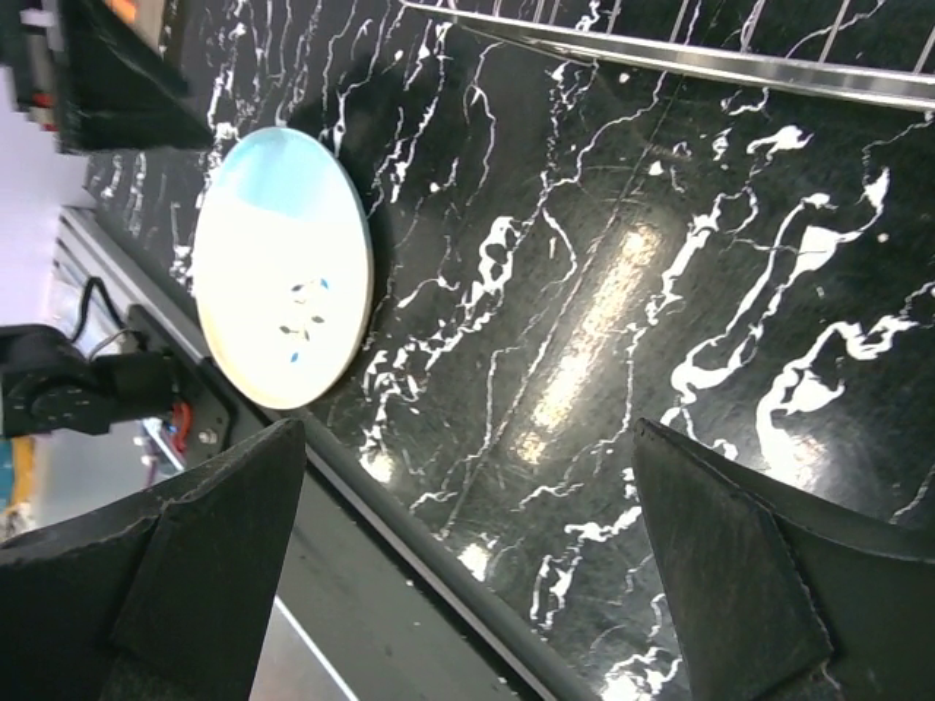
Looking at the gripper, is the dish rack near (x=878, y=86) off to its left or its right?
right
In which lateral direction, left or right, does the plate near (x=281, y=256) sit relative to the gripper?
left
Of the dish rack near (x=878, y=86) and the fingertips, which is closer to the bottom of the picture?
the fingertips
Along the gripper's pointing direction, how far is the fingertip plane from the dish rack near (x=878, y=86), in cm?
14.1 cm
